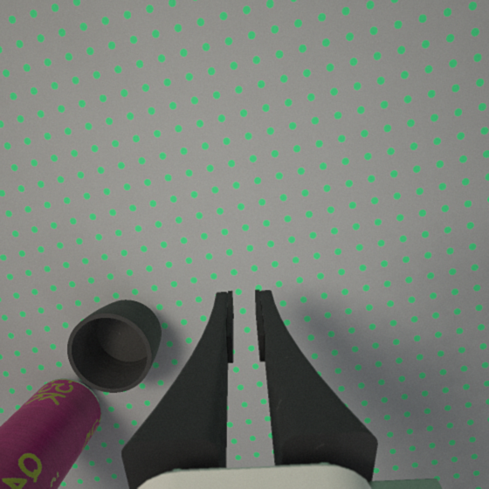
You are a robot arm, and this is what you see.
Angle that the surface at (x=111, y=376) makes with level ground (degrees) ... 86 degrees
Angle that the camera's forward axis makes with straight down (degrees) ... 11 degrees
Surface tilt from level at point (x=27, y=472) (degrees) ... 90 degrees
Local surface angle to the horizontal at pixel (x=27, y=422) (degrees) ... 90 degrees
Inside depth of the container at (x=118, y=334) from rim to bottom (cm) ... 3.1 centimeters
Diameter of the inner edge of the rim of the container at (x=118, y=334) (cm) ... 5.0 centimeters
